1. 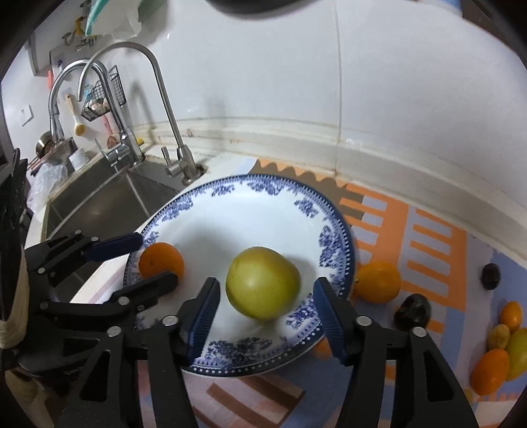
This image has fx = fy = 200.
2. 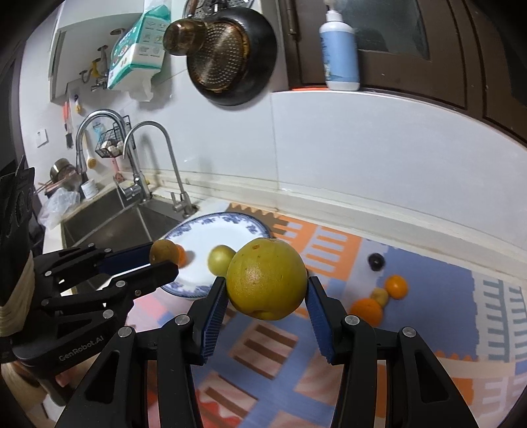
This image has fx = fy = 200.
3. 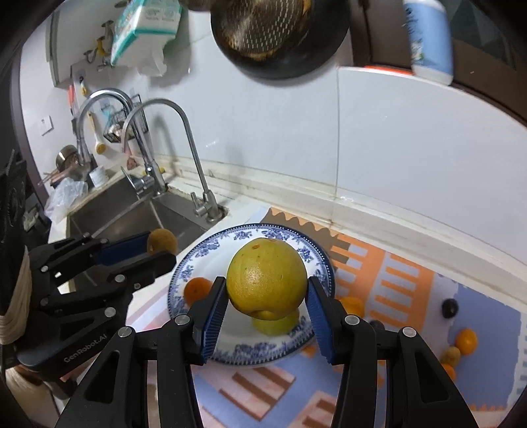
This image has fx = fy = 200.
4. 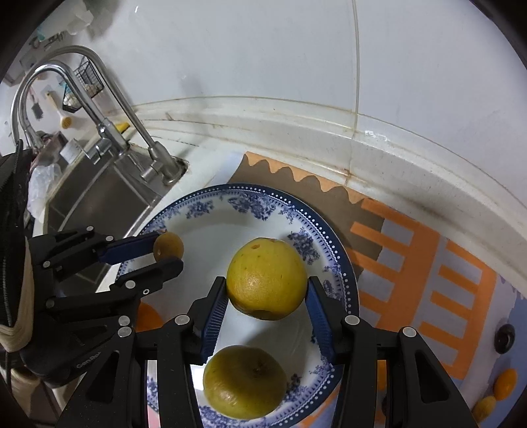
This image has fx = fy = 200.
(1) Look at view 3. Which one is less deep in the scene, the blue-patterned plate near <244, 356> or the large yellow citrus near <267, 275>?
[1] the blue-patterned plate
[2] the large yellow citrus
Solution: 2
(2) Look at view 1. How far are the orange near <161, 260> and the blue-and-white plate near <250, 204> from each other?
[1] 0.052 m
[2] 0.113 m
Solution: 2
